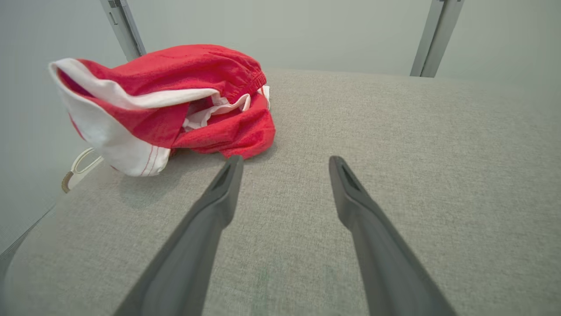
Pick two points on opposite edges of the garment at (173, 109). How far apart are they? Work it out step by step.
Real size ≈ 19.2 cm
Endpoints: (71, 121), (268, 99)
Apparent size = sqrt((268 - 71)^2 + (121 - 99)^2) = 198 px
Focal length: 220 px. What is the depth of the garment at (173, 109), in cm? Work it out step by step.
Depth = focal length * real size / apparent size = 220 * 19.2 / 198 = 21.3 cm
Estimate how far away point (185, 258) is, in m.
0.061
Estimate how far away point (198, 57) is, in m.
0.214
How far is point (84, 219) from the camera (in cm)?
20.2
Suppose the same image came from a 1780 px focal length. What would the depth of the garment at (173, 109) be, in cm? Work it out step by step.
Depth = focal length * real size / apparent size = 1780 * 19.2 / 198 = 172.6 cm
